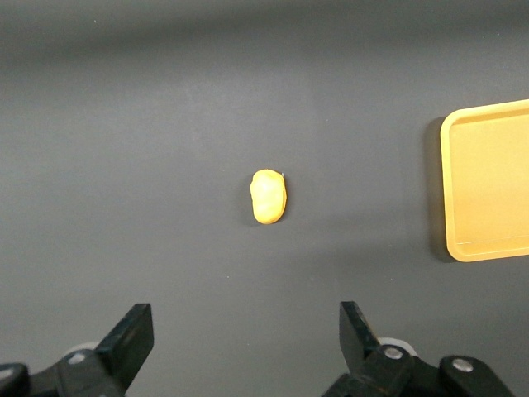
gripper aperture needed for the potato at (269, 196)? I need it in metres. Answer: 0.062
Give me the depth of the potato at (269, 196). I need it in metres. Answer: 0.535
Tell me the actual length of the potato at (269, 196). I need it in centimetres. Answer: 9.5
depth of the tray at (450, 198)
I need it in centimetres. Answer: 54.7
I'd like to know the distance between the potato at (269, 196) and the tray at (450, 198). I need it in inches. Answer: 12.3
